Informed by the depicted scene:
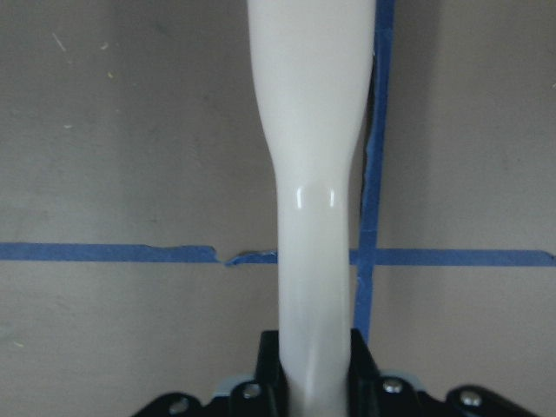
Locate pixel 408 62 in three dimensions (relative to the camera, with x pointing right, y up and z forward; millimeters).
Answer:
(64, 72, 198)

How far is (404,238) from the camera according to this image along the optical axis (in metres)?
0.22

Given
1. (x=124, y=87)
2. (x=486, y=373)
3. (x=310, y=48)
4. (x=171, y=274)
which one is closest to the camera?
(x=310, y=48)

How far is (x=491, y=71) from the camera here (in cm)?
20.1

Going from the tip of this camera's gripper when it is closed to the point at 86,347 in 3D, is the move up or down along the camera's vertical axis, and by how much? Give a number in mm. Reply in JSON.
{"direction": "down", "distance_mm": 21}

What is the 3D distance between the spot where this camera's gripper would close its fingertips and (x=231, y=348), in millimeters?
88

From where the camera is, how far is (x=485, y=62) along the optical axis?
200mm

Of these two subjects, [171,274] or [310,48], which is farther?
[171,274]

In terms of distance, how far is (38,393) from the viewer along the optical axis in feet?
0.78

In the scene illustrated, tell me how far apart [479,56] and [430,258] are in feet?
0.35

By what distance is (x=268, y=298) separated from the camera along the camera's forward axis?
0.23 metres

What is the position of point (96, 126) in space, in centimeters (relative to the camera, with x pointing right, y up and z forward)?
(-9.1, 4.2, 20.1)

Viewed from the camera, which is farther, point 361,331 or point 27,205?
point 361,331

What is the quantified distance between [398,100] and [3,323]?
0.25 m

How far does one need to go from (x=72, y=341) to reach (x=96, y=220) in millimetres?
75

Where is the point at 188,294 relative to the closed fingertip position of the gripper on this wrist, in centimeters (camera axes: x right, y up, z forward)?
(-6.3, 1.1, 6.5)

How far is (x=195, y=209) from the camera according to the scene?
0.700 ft

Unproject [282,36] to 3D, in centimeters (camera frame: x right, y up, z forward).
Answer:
(0.1, 5.6, 12.9)

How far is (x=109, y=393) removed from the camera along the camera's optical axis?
239mm

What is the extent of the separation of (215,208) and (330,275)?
0.10 m

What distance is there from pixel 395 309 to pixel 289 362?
0.385 feet

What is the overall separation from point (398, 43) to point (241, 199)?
109 millimetres

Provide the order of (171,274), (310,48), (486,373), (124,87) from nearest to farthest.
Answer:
(310,48)
(124,87)
(171,274)
(486,373)

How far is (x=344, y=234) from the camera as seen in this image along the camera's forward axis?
0.449 ft

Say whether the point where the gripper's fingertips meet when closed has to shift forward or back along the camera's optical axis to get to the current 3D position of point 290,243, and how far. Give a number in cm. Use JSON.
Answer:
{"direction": "back", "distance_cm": 2.6}

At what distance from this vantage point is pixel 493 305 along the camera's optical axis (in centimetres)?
23.5
